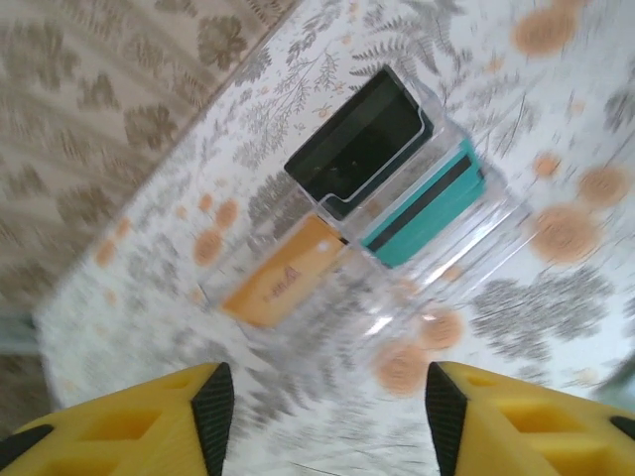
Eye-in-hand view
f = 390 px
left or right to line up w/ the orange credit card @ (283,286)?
left
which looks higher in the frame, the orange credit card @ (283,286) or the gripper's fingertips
the orange credit card @ (283,286)
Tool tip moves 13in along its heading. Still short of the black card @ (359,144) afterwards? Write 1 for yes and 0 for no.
0
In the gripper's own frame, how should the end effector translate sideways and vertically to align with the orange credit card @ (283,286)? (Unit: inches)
1.1in left / 3.0in down
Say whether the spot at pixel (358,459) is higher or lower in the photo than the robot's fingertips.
lower
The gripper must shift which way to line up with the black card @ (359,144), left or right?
right
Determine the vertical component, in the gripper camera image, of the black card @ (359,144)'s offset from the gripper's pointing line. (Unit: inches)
0.7in up
